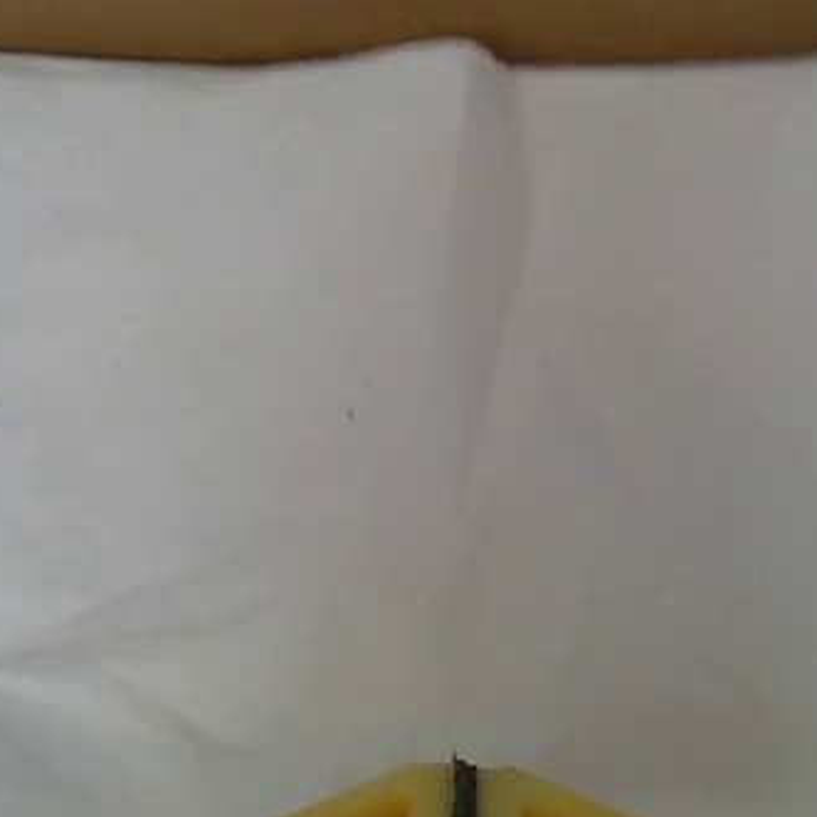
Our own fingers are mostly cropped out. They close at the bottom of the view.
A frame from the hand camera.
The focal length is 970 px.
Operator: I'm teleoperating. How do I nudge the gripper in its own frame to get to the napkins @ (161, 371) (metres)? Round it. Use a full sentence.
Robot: It's 0.04 metres to the left, 0.02 metres up and 0.06 metres forward.
